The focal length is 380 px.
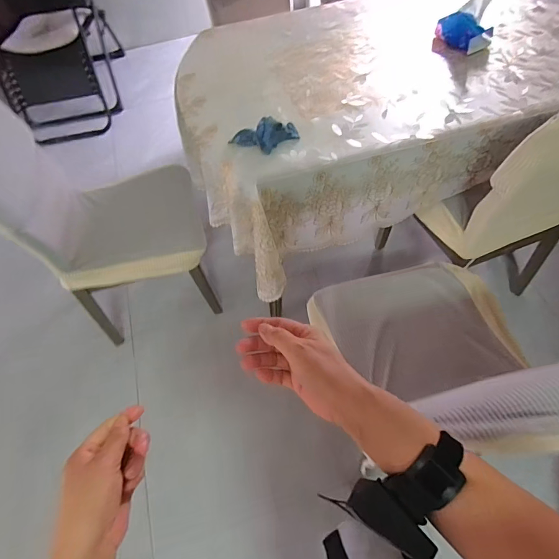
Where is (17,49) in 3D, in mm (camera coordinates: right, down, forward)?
(-1350, -1180, 1948)

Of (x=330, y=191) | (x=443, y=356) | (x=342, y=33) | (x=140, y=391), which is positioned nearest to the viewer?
(x=443, y=356)

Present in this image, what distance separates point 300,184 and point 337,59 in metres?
0.46

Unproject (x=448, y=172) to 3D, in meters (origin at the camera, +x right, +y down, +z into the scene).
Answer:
(0.446, -0.282, 1.002)

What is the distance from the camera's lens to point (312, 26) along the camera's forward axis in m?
1.19

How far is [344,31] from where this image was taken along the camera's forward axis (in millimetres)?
1177

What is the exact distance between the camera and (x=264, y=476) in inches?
49.76

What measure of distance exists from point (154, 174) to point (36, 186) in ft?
1.06

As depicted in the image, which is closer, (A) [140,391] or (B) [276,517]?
(B) [276,517]

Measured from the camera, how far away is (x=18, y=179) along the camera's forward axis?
3.293 ft

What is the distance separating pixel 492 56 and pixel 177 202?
1003mm

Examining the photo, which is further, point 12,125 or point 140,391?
point 140,391

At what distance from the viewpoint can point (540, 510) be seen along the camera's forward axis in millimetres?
280

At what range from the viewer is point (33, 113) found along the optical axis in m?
2.06

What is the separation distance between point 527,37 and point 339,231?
75.8 cm

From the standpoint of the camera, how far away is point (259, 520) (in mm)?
1199

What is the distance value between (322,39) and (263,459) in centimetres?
136.5

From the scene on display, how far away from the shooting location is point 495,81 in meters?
0.97

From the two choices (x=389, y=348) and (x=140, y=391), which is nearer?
(x=389, y=348)

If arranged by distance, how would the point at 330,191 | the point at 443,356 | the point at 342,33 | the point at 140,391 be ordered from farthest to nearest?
the point at 140,391
the point at 342,33
the point at 330,191
the point at 443,356

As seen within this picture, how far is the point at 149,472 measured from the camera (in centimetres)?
122.2

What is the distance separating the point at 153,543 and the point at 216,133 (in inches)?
45.75

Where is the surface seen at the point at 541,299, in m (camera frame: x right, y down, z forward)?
(0.957, 0.074, 1.384)
